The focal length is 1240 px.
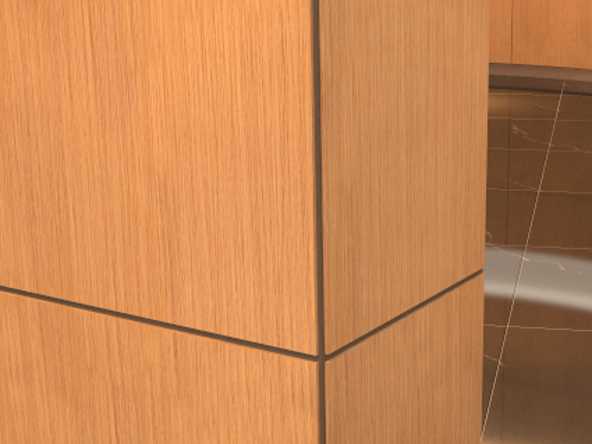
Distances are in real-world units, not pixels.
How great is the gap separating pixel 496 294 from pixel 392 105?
3.17m

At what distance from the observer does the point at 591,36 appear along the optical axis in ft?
30.6

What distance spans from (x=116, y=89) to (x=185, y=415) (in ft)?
1.32

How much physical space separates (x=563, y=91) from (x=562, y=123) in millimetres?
1323

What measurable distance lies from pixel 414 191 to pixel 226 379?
0.32 metres

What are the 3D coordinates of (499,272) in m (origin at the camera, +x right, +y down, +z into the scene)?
(0.79, 0.20, 4.78)

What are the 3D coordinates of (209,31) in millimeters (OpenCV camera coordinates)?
(-94, -210, 1379)

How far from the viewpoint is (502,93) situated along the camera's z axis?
8.95 meters

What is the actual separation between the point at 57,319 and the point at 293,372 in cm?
37

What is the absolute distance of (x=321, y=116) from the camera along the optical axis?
133 cm

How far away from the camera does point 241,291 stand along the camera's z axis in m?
1.44

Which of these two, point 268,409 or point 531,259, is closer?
point 268,409

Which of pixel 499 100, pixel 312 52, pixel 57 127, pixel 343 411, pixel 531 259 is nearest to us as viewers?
pixel 312 52

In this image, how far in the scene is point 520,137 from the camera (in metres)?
7.38

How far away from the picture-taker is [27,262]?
1.64 metres

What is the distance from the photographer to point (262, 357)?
1.44 metres

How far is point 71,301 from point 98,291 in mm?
51

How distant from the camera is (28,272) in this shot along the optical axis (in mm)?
1640

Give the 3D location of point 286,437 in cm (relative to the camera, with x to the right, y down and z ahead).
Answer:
(-1, 25, 145)

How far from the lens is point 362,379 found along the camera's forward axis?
4.82 ft

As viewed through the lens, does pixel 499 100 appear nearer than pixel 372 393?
No

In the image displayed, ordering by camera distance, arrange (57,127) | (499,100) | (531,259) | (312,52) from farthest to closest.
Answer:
(499,100)
(531,259)
(57,127)
(312,52)

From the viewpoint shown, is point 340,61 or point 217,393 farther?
point 217,393
